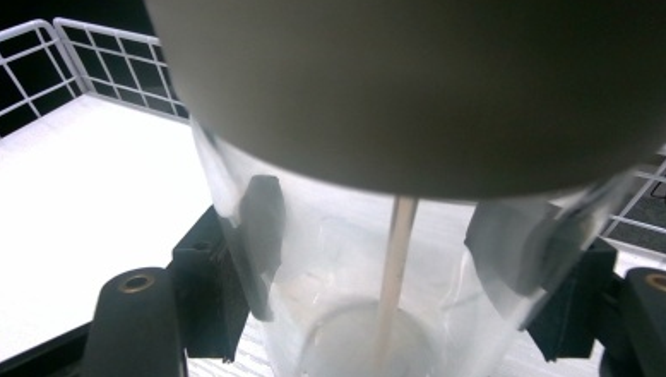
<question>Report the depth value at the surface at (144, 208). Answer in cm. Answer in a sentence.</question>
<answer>The distance from the camera to the surface at (144, 208) is 19 cm.</answer>
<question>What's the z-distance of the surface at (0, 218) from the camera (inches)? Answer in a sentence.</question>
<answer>From where the picture was taken, the surface at (0, 218) is about 7 in away.</answer>
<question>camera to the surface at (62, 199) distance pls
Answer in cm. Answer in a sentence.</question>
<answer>The surface at (62, 199) is at a depth of 20 cm.</answer>
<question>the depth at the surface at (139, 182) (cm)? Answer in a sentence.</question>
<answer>The camera is separated from the surface at (139, 182) by 20 cm.</answer>
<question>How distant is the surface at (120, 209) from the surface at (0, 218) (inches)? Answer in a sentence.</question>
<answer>The surface at (120, 209) lies at a distance from the surface at (0, 218) of about 2 in.</answer>
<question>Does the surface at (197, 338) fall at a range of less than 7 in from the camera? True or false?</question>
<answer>True</answer>
